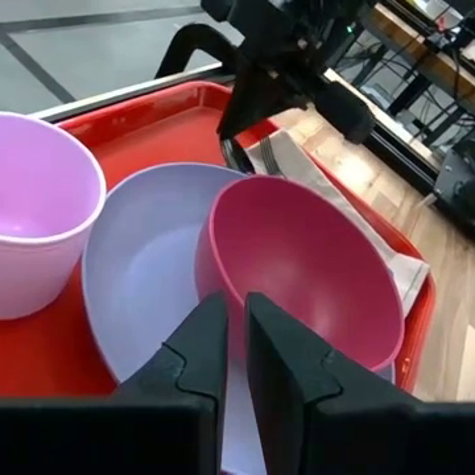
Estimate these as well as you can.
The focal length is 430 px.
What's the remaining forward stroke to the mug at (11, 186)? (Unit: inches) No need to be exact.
roughly 6 in

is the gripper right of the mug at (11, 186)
yes

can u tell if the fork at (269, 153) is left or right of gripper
right

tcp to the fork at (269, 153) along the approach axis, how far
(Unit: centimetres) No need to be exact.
roughly 39 cm

